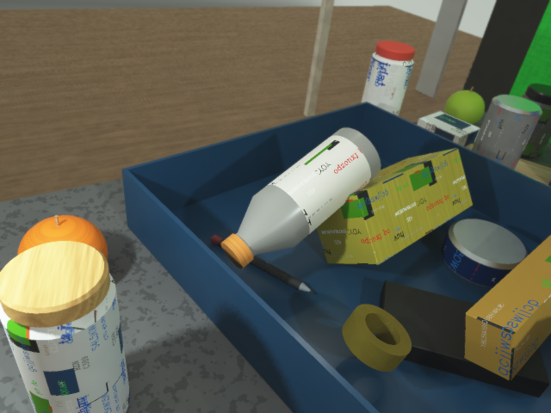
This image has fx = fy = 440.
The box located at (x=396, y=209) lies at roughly 44.6 cm from the camera.
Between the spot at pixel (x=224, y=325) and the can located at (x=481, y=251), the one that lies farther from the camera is the can located at (x=481, y=251).
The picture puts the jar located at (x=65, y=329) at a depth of 23.9 cm.
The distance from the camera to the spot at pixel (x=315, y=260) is 48.2 cm.
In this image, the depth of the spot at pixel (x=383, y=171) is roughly 52.0 cm.
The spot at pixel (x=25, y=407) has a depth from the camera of 32.2 cm.
